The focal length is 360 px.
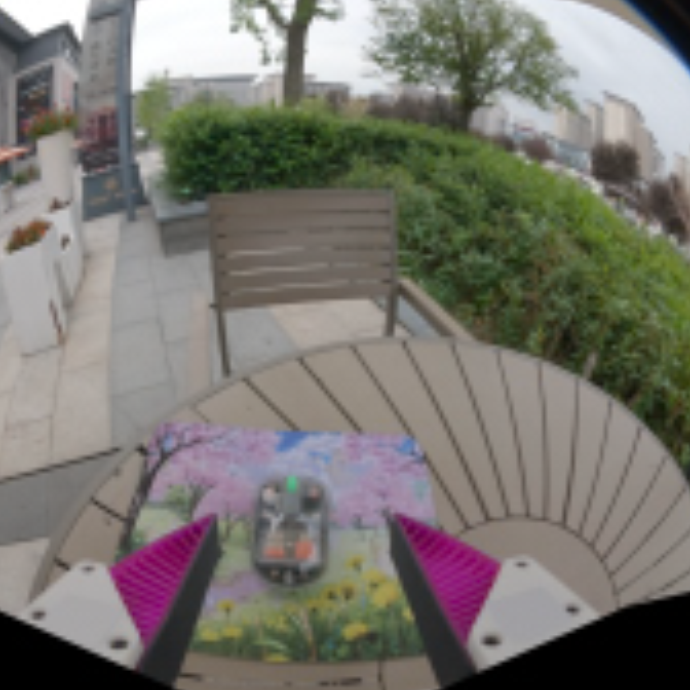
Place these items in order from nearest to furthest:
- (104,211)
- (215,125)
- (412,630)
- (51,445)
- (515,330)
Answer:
(412,630) < (51,445) < (515,330) < (215,125) < (104,211)

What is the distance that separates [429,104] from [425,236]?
466.9 centimetres

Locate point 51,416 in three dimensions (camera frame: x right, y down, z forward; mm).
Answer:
(-1308, 286, 1186)

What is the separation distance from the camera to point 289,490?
264 millimetres

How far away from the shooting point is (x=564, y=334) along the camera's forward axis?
1.666 m

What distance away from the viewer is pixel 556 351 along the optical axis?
1.706 meters

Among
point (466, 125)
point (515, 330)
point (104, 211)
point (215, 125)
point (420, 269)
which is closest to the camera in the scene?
point (515, 330)

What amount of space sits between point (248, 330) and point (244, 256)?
1.055 m

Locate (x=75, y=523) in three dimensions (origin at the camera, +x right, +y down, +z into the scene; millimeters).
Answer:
(-237, 154, 221)

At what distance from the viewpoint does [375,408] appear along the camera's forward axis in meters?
0.399

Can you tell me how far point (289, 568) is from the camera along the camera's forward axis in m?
0.214

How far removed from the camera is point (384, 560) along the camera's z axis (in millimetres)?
249

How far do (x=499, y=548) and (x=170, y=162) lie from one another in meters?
3.553

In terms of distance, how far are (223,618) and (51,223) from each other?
8.217 feet

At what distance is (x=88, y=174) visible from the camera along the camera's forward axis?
354.0 cm

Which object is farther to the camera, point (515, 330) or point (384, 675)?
point (515, 330)

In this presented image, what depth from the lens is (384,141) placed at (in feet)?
11.133

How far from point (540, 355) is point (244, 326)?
5.246ft

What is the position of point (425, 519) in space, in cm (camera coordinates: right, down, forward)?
(7.4, 15.1, 28.5)

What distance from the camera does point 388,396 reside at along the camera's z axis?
16.43 inches

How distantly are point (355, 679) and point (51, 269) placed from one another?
2350 millimetres

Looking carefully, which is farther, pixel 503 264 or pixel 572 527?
pixel 503 264

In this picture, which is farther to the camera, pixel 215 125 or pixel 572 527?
pixel 215 125
